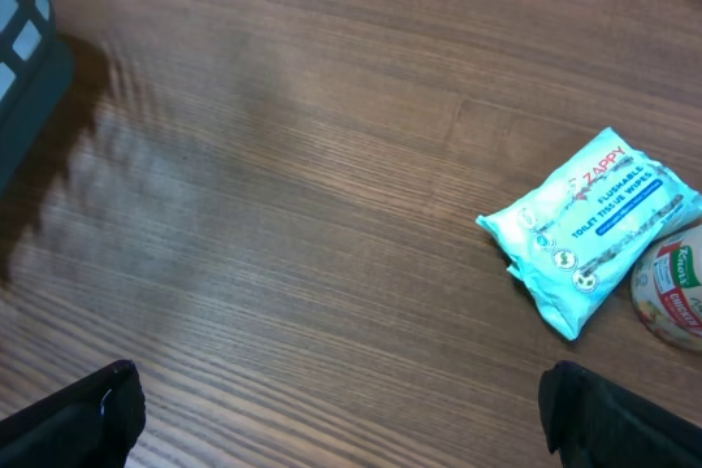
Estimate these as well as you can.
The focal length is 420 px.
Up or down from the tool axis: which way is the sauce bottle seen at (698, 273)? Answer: down
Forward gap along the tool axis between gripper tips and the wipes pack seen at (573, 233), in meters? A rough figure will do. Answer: 0.15
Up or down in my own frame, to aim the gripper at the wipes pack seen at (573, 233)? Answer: down
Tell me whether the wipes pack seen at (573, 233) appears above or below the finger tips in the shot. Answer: above
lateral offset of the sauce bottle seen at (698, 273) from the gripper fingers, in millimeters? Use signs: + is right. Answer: 173
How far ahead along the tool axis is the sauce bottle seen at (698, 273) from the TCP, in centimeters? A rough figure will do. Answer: 11
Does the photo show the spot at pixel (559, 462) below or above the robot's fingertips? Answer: below
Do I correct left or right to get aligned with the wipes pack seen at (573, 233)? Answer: right
